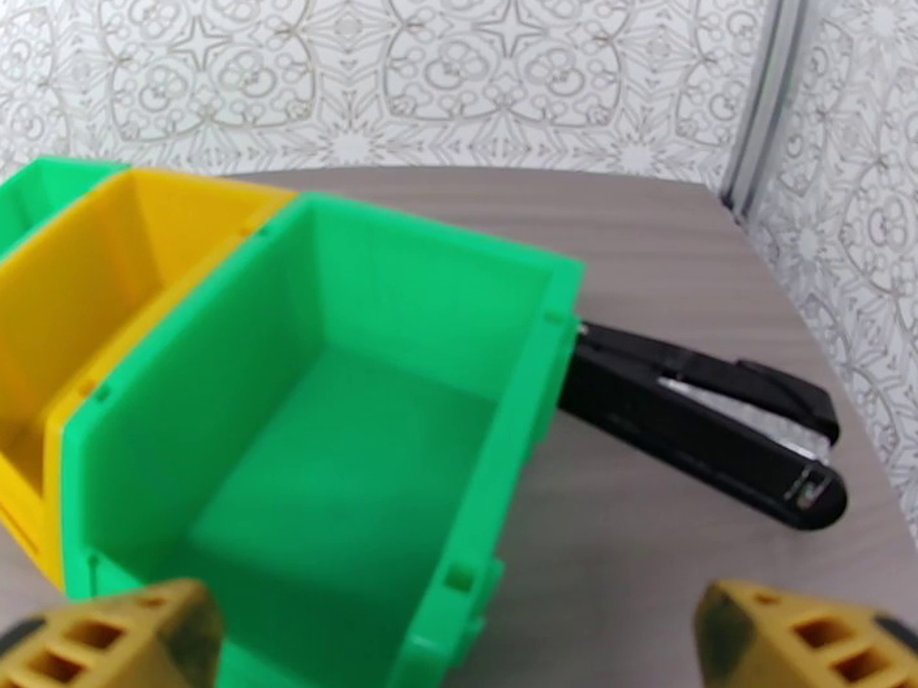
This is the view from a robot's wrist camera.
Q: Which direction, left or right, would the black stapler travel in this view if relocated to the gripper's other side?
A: Left.
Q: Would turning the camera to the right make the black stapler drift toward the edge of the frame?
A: No.
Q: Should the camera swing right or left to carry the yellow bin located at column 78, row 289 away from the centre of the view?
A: Right.
